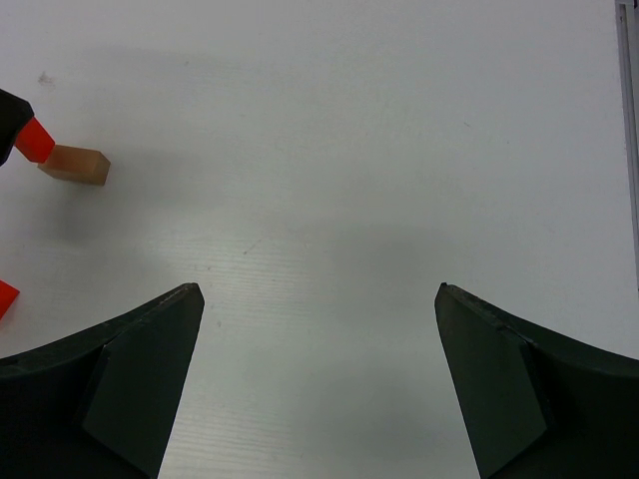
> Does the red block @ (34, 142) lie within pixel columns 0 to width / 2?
yes
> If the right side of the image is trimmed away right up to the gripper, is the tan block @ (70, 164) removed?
no
